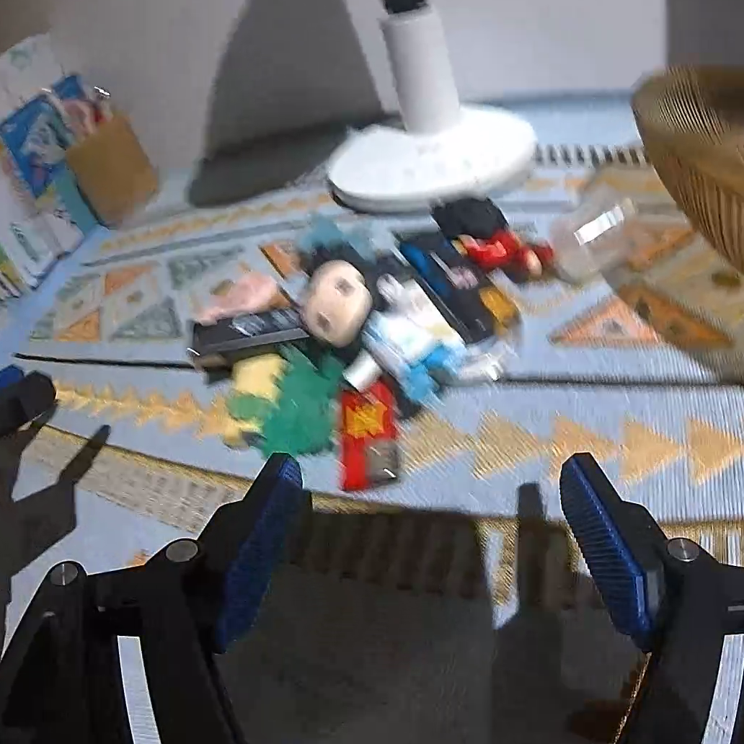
* **the red lighter real width:** 0.021 m.
* **far object the red lighter vs the amber ribbed bowl:** The amber ribbed bowl.
* **spatial distance the white lamp at (448,147) to the red lighter at (368,430):** 0.222 m.
* **camera range to the white lamp:** 0.297 m.
